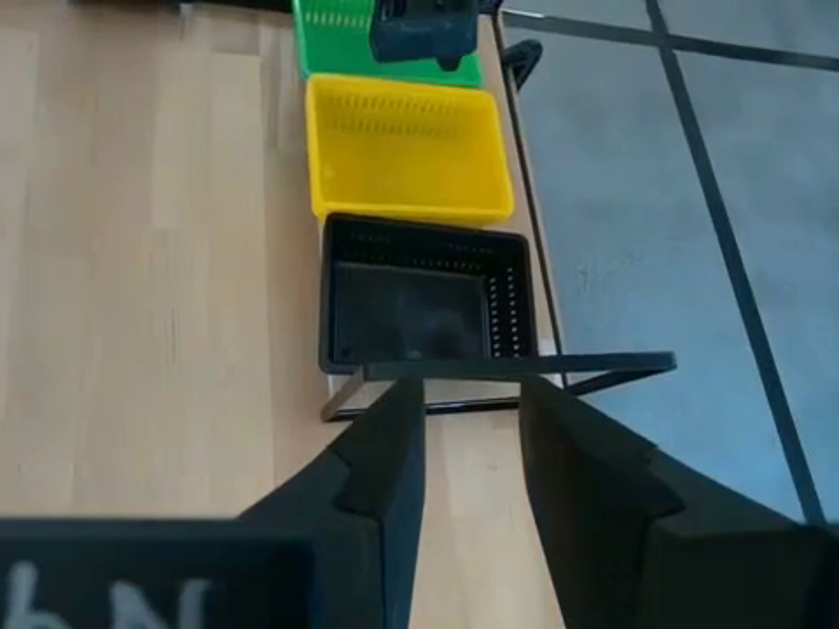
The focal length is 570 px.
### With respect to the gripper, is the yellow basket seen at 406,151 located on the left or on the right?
Left

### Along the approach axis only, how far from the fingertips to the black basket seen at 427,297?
About 349 millimeters

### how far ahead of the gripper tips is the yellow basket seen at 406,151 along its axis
About 428 millimeters

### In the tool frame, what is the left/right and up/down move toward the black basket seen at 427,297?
Right: 7 millimeters, then down: 101 millimeters

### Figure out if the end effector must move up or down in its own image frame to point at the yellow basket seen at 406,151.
Up

